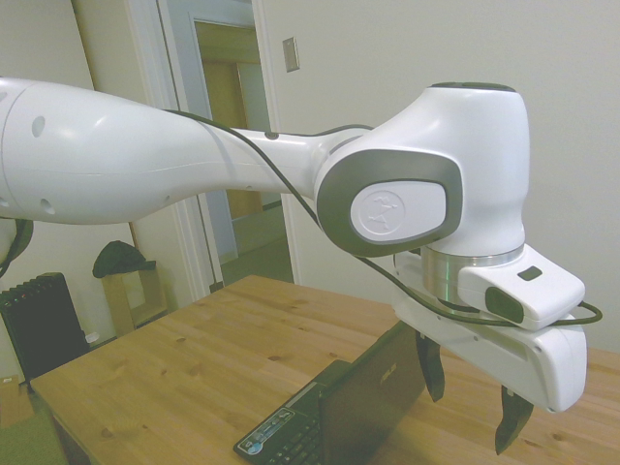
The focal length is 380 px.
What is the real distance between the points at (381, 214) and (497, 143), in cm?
9.7
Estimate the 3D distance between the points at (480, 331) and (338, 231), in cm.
16.7
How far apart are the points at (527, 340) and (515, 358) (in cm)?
2.5
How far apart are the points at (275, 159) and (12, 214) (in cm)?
22.1
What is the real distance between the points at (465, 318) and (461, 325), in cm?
0.8
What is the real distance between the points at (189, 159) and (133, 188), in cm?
6.5
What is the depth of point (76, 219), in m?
0.28
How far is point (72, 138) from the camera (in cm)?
25.3
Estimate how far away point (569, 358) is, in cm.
27.6
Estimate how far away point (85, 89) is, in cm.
28.0
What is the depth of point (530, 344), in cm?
29.5
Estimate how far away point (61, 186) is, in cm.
25.9
